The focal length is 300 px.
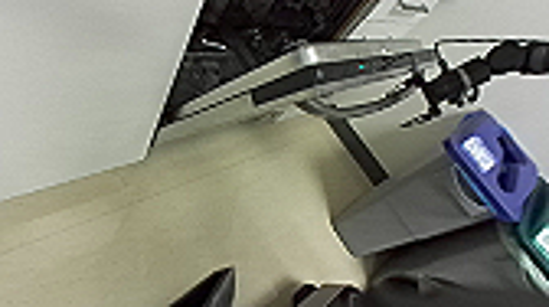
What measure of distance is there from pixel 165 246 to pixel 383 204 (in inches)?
30.77

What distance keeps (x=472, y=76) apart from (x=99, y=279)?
1.09 m

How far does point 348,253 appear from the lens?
4.366 ft

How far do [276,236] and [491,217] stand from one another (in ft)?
2.37

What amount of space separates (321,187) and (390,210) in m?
0.43

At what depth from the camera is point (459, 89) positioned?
684 mm

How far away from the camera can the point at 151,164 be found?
1079 mm

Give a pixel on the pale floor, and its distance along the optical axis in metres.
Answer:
(165, 230), 0.982 metres

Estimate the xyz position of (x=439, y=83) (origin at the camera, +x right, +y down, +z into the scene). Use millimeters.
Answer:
(392, -167, 703)

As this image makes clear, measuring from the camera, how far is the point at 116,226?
0.92 meters

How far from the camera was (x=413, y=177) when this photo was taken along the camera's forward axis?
39.44 inches

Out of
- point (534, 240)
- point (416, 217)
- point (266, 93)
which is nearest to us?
point (266, 93)

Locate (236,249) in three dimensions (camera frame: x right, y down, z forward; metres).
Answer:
(-0.134, 0.349, 1.072)

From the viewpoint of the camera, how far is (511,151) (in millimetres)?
1007

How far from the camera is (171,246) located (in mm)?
966

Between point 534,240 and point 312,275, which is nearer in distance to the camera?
point 534,240

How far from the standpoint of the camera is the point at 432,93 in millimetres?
707

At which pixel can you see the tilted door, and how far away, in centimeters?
(312, 73), 50.3 centimeters

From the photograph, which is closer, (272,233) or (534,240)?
(534,240)
